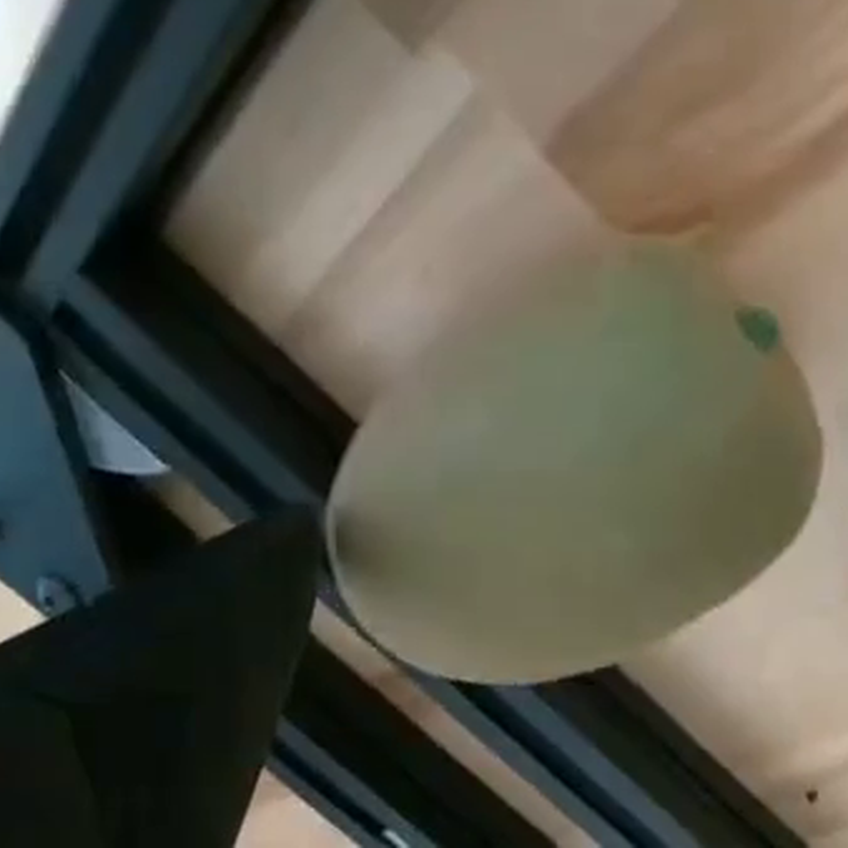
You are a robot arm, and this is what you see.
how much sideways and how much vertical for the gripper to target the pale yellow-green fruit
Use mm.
Left: 4 mm, up: 13 mm
